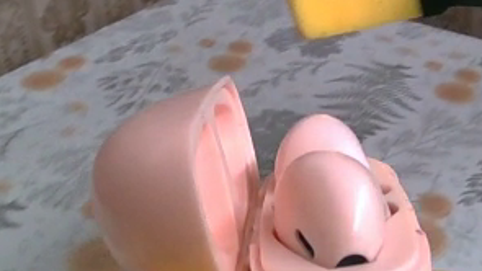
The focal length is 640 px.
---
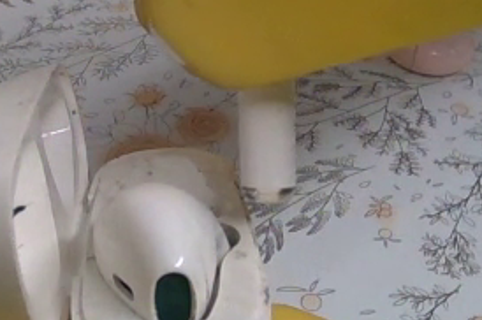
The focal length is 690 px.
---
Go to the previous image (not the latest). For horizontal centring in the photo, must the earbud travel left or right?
left
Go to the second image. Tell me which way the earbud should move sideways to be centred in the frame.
right
